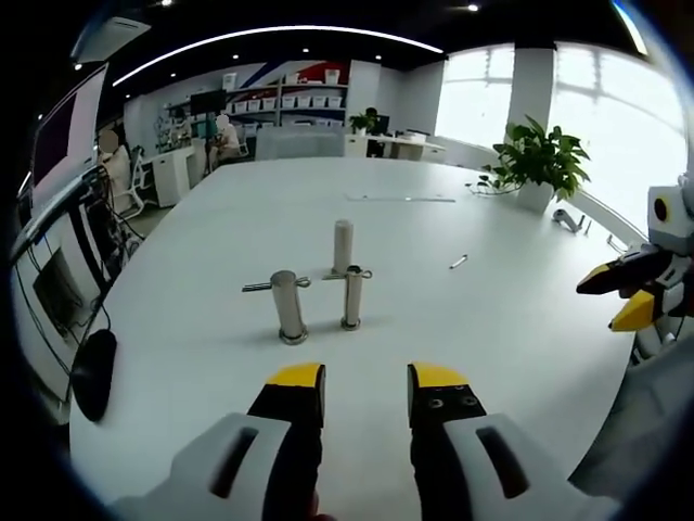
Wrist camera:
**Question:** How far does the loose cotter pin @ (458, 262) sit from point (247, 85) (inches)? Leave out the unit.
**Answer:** 228.2

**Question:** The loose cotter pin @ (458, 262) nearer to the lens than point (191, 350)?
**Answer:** no

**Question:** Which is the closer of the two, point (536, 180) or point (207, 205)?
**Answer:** point (207, 205)

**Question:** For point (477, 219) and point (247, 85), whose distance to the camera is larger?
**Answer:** point (247, 85)

